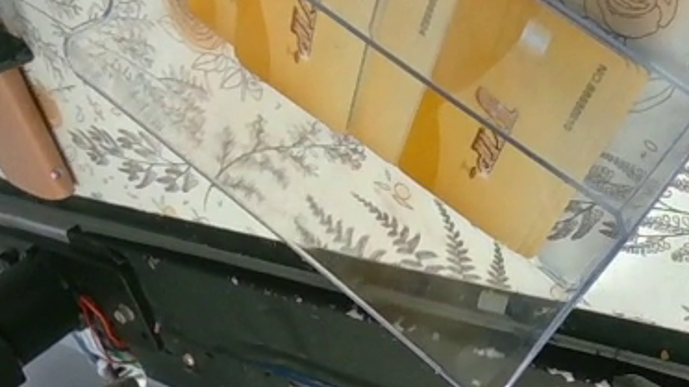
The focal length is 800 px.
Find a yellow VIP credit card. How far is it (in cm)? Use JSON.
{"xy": [536, 74], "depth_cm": 23.8}
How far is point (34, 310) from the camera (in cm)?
53.8
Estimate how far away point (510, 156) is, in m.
0.261
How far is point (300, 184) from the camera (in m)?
0.352
